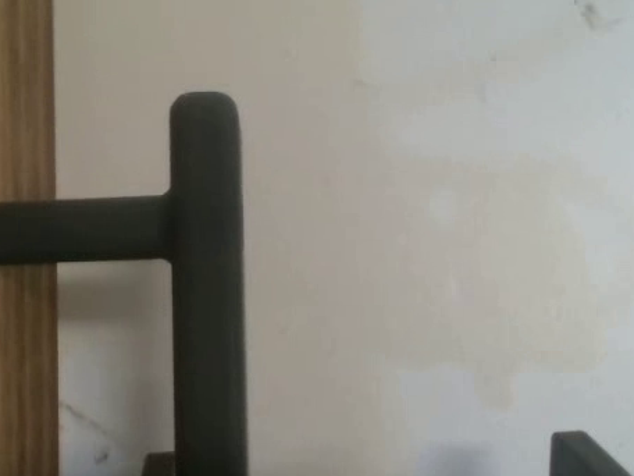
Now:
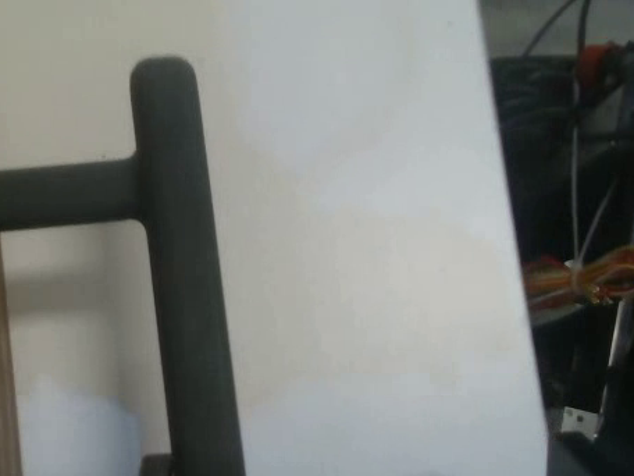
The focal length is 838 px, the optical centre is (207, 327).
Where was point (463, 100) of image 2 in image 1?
out of view
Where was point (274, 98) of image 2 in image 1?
out of view
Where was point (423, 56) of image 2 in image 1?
out of view
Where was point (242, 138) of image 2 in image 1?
out of view
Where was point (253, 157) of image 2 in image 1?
out of view
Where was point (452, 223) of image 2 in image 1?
out of view
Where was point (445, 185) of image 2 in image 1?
out of view
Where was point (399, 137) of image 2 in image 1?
out of view
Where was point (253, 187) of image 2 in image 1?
out of view
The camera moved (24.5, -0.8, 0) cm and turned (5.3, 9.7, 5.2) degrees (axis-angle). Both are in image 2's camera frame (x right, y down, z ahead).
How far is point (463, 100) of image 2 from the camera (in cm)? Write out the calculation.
Match in image 1: out of view, so can't triangulate
Estimated depth ≈ 26.6 cm
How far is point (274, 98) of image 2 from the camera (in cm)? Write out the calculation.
Match in image 1: out of view, so can't triangulate
Estimated depth ≈ 26.3 cm
